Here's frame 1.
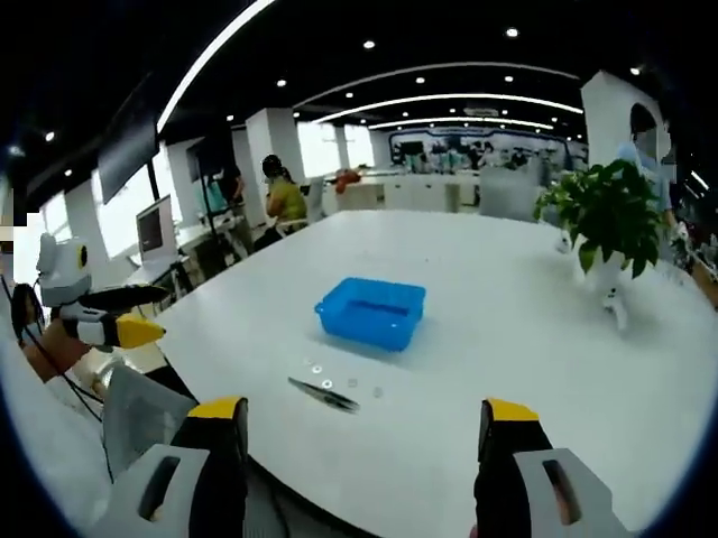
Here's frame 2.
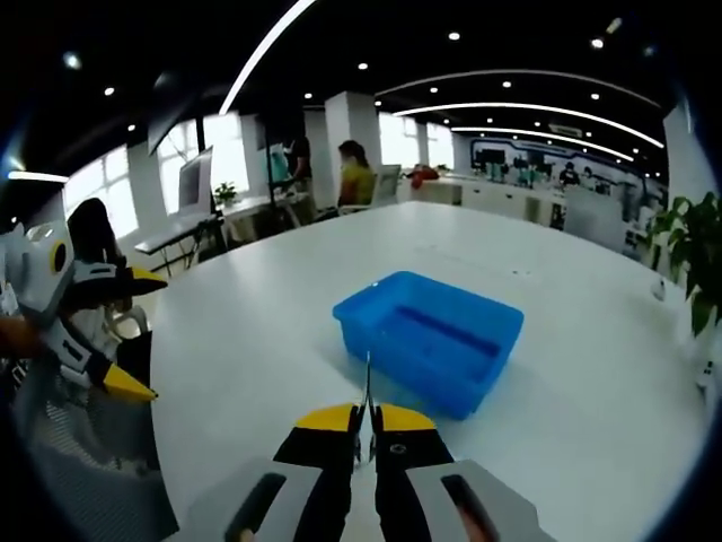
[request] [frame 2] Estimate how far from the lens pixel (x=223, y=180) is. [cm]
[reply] 342.9 cm.
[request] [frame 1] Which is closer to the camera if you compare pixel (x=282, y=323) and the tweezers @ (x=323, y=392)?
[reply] The tweezers @ (x=323, y=392).
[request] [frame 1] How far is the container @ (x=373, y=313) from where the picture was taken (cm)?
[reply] 39.0 cm.
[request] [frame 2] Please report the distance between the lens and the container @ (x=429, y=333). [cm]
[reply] 27.3 cm.
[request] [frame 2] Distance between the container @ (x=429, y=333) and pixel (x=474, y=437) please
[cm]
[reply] 13.8 cm.
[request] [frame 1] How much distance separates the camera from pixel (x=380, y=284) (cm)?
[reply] 45.7 cm.
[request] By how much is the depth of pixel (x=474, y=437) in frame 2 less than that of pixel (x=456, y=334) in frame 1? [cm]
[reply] 20.3 cm.
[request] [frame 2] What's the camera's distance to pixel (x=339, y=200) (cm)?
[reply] 198.5 cm.
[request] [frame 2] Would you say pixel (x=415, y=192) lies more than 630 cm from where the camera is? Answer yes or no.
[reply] No.
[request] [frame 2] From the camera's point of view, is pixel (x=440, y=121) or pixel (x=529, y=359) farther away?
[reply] Pixel (x=440, y=121).
